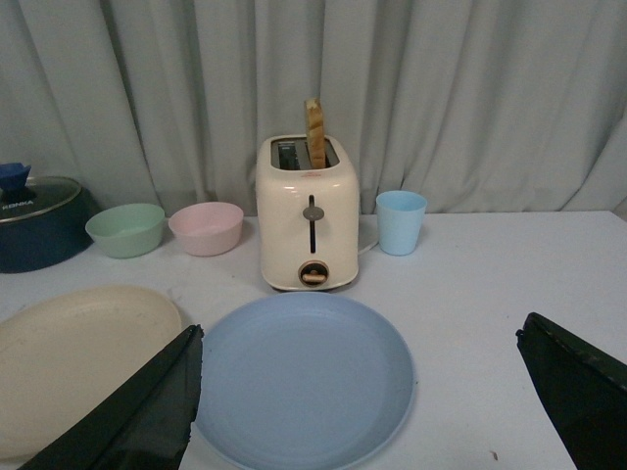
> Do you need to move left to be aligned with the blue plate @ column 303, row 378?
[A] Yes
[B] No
[A] Yes
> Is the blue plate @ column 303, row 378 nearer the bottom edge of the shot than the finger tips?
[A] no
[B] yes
[B] yes
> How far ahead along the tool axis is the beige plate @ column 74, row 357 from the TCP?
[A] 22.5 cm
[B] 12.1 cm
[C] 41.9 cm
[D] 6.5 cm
[A] 22.5 cm
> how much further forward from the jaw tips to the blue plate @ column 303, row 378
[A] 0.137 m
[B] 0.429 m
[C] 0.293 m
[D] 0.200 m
[D] 0.200 m
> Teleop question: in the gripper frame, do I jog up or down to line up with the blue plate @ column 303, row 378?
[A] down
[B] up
[A] down
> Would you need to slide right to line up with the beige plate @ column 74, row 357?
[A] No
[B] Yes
[A] No
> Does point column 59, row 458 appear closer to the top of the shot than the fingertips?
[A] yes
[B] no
[B] no
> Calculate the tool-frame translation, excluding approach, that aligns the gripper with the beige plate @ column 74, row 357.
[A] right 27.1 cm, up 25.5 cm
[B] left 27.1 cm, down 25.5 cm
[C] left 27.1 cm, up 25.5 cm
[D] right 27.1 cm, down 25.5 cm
[B] left 27.1 cm, down 25.5 cm
